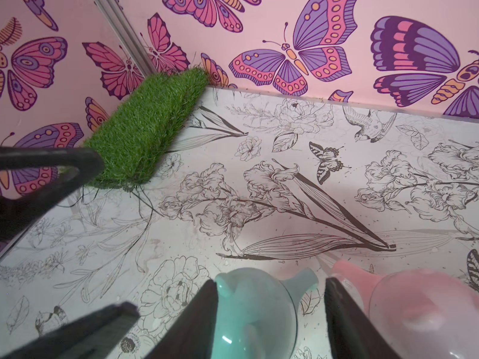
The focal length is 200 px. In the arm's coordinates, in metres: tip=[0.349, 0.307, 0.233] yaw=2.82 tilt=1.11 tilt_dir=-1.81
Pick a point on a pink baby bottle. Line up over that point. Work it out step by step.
Pink baby bottle: at (424, 298)
Where the gripper would land: (297, 320)
Gap right in the image ≈ 0.084 m
Gap up in the image ≈ 0.001 m
Image right, in the arm's axes = (cos(yaw), sin(yaw)) = (cos(2.82), sin(2.82)) = (-0.949, 0.316)
Image up, in the arm's axes = (-sin(yaw), cos(yaw)) = (-0.316, -0.949)
Move = gap right × image right + gap up × image up = 0.084 × (-0.949, 0.316) + 0.001 × (-0.316, -0.949) = (-0.080, 0.026) m
Target = tip + move = (0.349, 0.307) + (-0.080, 0.026) = (0.269, 0.333) m
Length of the move = √((-0.080)² + 0.026²) = 0.084 m
Lined up to begin with (within 0.02 m)? 0.084 ≥ 0.02, so no
